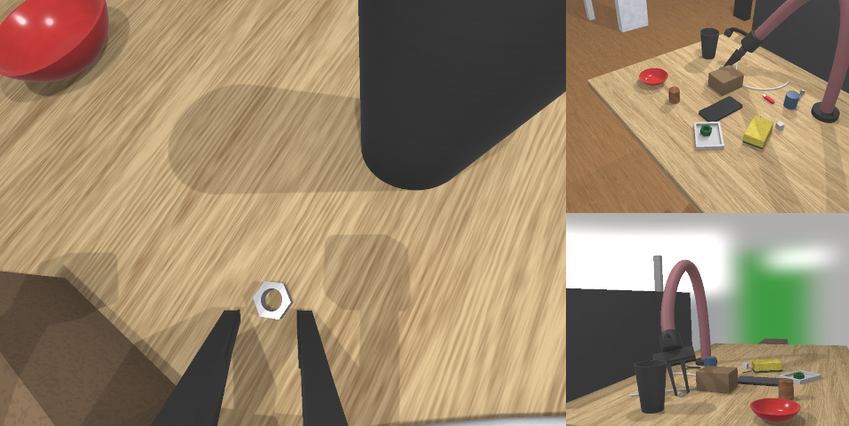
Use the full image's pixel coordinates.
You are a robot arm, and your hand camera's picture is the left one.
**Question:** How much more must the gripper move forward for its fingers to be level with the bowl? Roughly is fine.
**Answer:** 165 mm

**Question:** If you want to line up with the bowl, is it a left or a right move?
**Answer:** left

